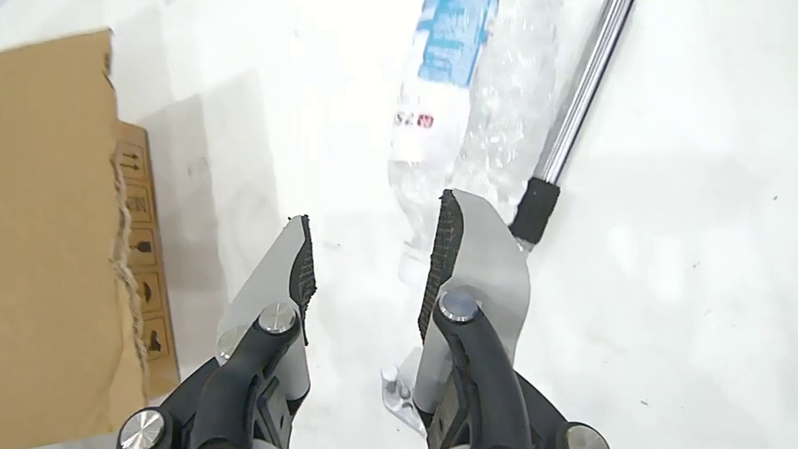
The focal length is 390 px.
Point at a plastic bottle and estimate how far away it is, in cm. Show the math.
Position in the image: (473, 114)
Edge pixels: (401, 91), (548, 123)
Size in the image = √((548 − 401)² + (123 − 91)²) = 150 px
Physical size ≈ 7.8 cm
Depth = focal length × physical size ÷ size in the image = 390 × 7.8 ÷ 150 = 20.3 cm
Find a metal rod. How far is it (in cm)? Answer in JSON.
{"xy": [618, 6], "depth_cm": 19.9}
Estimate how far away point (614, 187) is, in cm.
20.3
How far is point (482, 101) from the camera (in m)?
0.193
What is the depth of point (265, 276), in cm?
10.2
